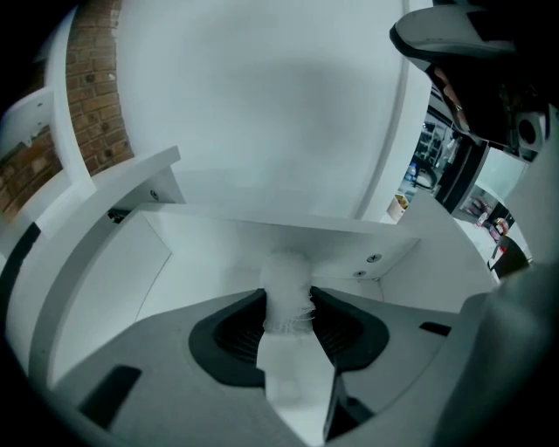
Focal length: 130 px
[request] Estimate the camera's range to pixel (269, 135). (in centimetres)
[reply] 34.0 cm from the camera.
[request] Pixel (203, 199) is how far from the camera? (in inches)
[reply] Around 20.6 in.
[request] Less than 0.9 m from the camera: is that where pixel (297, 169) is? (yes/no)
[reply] yes
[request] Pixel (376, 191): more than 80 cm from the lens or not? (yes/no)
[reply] no
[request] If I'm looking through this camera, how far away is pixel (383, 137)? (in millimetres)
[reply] The camera is 290 mm from pixel (383, 137).
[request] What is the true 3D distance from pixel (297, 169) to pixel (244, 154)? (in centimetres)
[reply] I'd say 17.9 cm.
